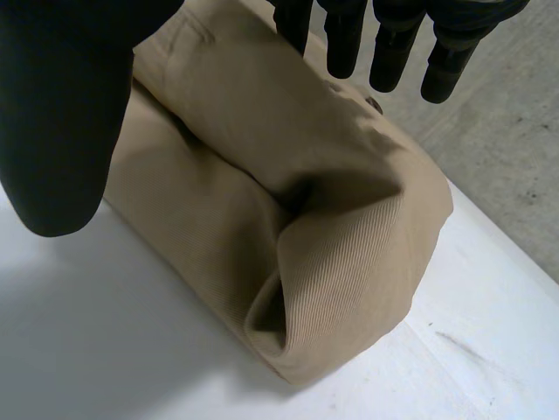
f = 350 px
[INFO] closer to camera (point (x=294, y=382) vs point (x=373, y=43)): point (x=294, y=382)
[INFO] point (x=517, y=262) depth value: 49.4 centimetres
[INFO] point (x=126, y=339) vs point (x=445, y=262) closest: point (x=126, y=339)
